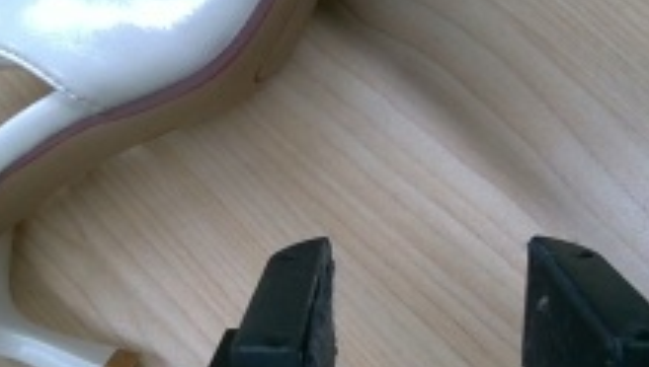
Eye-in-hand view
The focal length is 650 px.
- camera depth of point (208,294): 188 mm.
- point (635,69) depth (from camera): 194 mm.
- 3D distance between point (208,294) and point (330,66): 78 mm.
- camera-to-point (330,66) distance: 201 mm.
- spatial distance point (511,87) to point (591,341): 132 mm.
- additional distance point (102,288) beyond point (591,341): 115 mm.
